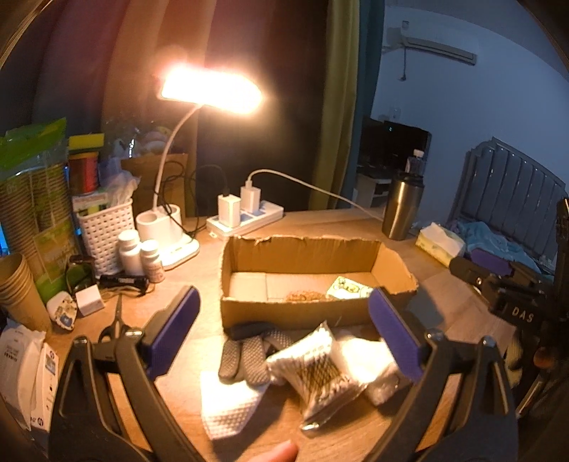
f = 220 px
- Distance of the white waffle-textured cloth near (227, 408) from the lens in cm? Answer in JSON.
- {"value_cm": 13.4}
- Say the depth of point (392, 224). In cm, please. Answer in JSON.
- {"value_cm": 49.7}
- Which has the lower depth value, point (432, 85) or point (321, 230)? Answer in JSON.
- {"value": "point (321, 230)"}
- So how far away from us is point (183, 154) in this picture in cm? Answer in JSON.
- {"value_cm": 37.5}
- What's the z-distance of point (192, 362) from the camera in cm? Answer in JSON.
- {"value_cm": 19.5}
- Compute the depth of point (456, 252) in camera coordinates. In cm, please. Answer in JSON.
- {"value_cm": 37.8}
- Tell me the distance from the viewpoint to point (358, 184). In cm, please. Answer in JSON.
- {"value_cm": 129.5}
